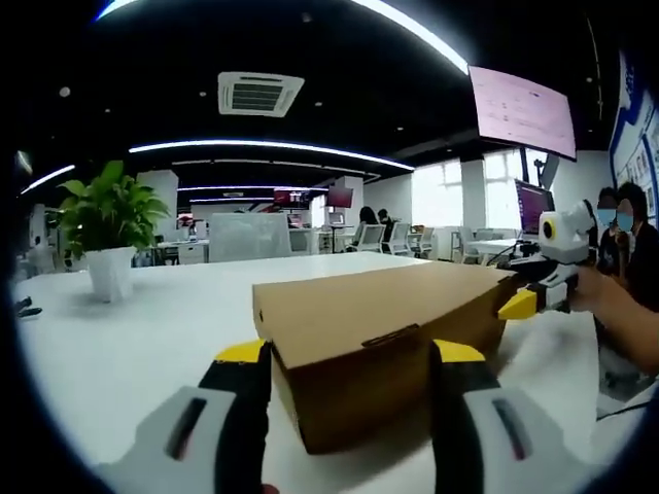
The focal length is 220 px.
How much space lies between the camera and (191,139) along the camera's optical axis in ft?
8.864

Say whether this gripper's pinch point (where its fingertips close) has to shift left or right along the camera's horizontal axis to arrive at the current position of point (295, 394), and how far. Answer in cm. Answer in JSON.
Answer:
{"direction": "left", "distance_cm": 2.0}

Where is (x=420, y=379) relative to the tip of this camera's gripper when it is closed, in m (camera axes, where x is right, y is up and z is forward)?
(0.056, -0.041, 0.002)

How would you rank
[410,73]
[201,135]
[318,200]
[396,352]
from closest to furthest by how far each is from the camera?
1. [396,352]
2. [410,73]
3. [201,135]
4. [318,200]

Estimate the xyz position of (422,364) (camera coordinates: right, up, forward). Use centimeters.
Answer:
(5.2, -7.7, 12.4)

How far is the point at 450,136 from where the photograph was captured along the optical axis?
11.976 feet

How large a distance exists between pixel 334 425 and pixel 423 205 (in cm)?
600.2

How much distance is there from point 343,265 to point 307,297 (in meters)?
0.681

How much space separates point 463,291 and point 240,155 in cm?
517.2

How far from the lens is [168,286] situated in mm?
463

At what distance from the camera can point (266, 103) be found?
209.1 centimetres

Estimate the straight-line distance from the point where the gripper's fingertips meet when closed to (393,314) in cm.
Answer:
3.7

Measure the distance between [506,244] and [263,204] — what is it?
18.700 feet

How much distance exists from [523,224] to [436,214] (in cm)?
504.4

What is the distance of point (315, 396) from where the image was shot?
8.5cm

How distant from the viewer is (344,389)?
93 millimetres

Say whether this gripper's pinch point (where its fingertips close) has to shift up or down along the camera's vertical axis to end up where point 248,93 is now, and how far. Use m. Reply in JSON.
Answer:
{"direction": "up", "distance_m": 1.813}

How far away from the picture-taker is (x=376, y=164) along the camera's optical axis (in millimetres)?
5606

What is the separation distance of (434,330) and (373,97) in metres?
3.273

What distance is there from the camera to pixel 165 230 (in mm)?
3755

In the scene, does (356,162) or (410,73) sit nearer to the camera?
(410,73)

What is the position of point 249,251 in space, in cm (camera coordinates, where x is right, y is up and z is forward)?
(-48.8, -1.1, 104.7)

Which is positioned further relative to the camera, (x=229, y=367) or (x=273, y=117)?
(x=273, y=117)

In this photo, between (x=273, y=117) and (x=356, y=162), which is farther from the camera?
(x=356, y=162)

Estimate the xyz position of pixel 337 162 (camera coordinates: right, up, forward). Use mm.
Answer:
(-186, 2299, 5383)

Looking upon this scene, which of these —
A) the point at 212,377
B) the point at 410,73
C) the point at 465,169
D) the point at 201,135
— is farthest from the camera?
the point at 465,169

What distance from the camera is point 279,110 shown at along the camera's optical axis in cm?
233.2
